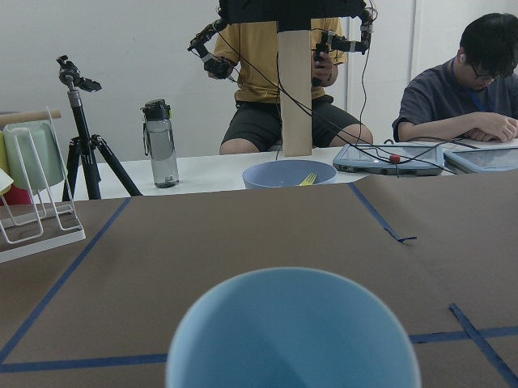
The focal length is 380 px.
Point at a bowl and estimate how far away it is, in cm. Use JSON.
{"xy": [285, 173], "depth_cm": 85.9}
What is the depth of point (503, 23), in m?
1.210
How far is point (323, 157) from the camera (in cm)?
123.8
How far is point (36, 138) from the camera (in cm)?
50.1
